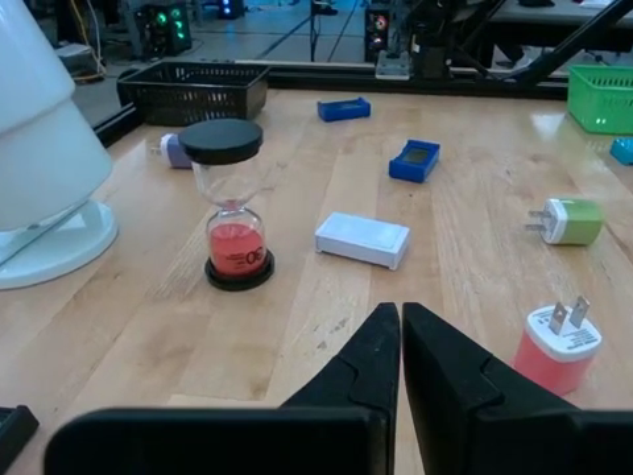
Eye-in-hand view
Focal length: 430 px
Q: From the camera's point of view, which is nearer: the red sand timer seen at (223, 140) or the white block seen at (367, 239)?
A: The closer one is the red sand timer.
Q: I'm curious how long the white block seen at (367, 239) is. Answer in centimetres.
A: around 6.3 centimetres
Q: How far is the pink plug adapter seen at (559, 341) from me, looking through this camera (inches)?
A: About 7.8 inches.
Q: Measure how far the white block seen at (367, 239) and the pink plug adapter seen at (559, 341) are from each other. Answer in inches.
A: About 5.5 inches.
